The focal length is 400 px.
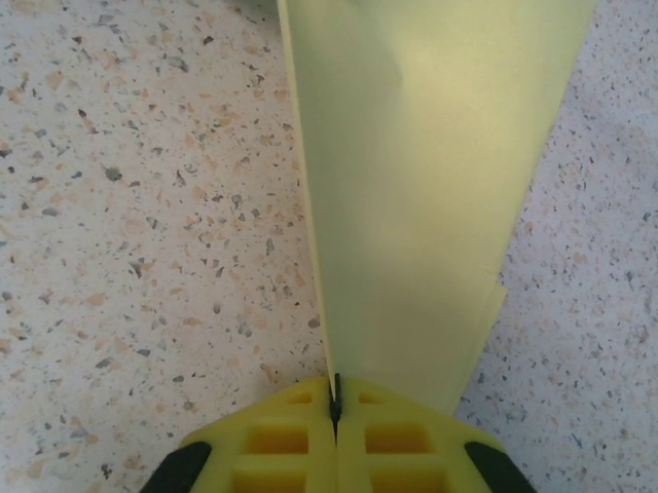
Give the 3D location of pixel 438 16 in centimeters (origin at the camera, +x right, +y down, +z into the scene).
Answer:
(3.9, -8.4, 14.4)

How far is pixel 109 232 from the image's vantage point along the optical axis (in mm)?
95

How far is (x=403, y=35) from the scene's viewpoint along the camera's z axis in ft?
0.45

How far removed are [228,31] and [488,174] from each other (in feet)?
0.32

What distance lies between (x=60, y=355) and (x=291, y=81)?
0.10m

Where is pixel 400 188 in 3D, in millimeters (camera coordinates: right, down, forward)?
(22, -20, 128)

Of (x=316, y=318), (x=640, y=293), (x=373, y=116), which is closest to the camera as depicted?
(x=316, y=318)

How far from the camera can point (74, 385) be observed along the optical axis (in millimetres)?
86

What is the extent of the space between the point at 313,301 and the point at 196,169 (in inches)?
1.83

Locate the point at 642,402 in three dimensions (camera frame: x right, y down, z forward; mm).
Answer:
(113, 55, 144)

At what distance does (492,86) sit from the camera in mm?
148

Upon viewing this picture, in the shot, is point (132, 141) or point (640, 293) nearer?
point (132, 141)

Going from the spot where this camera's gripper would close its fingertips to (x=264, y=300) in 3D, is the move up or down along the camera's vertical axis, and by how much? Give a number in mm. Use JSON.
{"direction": "up", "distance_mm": 22}

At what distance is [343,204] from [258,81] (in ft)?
0.14

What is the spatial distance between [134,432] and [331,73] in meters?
0.11

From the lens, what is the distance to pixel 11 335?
84 millimetres

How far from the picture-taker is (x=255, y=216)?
10.9 centimetres

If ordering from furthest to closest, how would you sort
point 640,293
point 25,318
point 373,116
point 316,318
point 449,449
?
point 640,293, point 373,116, point 316,318, point 25,318, point 449,449

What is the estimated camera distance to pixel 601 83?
0.18 meters

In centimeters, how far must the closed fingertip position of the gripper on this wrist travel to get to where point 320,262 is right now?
3.8

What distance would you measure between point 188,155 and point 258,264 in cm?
3.4

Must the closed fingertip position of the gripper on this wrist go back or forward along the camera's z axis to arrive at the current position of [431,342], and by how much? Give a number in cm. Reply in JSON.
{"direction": "forward", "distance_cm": 2.7}

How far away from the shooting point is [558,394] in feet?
0.43

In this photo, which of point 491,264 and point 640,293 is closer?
point 491,264

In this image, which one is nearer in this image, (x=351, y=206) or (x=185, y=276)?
(x=185, y=276)

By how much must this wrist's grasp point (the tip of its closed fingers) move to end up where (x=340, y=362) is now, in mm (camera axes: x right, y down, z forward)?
(1, -4, 17)

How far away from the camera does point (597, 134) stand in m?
0.17
